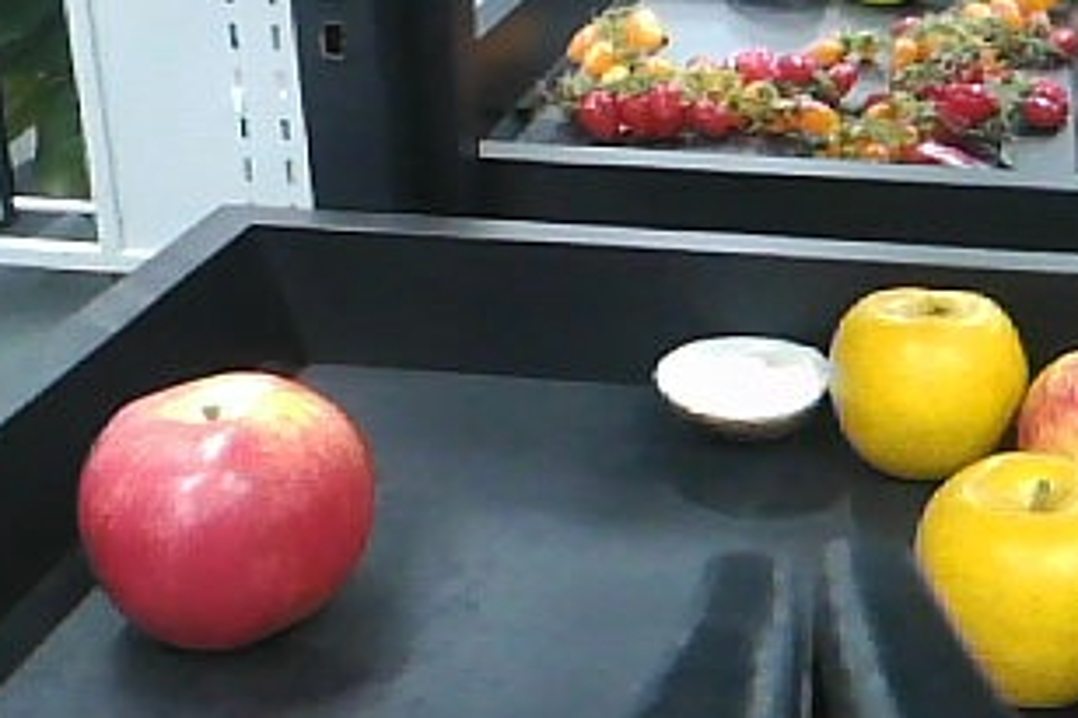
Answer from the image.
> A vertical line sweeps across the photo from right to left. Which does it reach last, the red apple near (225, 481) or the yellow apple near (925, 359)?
the red apple
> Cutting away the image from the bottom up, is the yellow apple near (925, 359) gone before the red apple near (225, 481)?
no
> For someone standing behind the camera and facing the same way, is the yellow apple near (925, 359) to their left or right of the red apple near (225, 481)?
right
